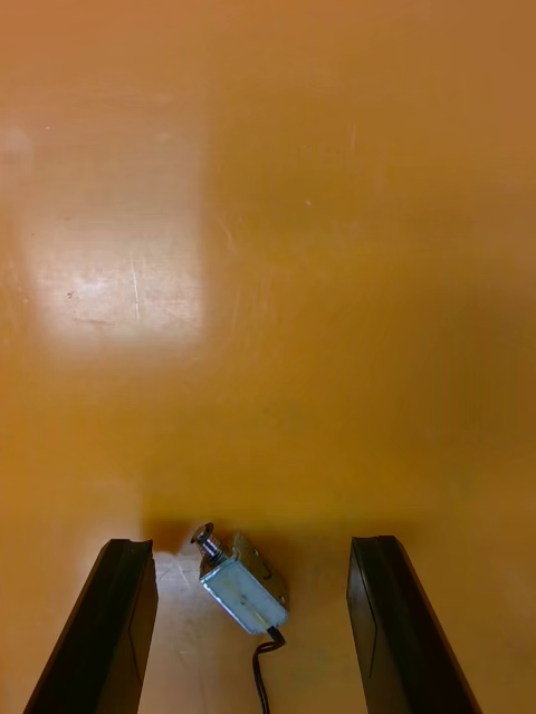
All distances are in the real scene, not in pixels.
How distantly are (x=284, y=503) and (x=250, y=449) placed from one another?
0.053 ft

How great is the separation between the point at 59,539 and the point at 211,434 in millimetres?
51

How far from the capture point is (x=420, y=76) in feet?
0.299

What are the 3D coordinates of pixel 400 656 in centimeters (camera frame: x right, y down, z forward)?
(2.3, 5.0, 7.0)

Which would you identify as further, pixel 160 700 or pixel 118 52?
pixel 160 700

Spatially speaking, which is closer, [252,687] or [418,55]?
[418,55]

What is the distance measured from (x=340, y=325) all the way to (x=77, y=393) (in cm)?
6.6

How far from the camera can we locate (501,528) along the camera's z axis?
0.104 metres

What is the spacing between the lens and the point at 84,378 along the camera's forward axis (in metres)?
0.107

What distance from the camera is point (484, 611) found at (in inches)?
4.22

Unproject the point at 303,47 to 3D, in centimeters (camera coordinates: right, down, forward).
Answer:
(1.0, -6.4, 9.2)

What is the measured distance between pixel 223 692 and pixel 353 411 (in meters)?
0.085

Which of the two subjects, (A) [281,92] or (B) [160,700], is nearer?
(A) [281,92]

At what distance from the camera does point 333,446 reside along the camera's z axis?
4.10 inches

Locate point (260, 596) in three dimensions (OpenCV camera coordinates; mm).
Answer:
(1, 58, 100)

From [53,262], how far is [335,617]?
4.43 inches

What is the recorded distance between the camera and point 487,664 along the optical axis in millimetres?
109

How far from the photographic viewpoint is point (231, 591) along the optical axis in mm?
101

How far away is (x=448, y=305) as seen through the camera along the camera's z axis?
0.097m

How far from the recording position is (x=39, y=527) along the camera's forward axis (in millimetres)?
114

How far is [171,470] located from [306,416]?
0.036m
